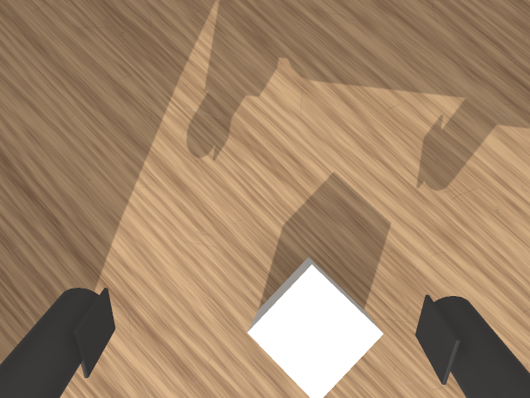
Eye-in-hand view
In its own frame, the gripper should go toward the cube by 1.5 centimeters to the right and 1.6 centimeters down.
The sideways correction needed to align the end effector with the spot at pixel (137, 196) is 5.8 centimeters to the left.
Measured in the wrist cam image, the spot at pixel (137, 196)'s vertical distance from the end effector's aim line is 0.8 centimeters up.
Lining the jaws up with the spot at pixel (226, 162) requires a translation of 1.8 centimeters to the left and 2.3 centimeters up.
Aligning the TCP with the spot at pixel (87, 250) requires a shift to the left.
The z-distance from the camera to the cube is 10.7 centimeters.
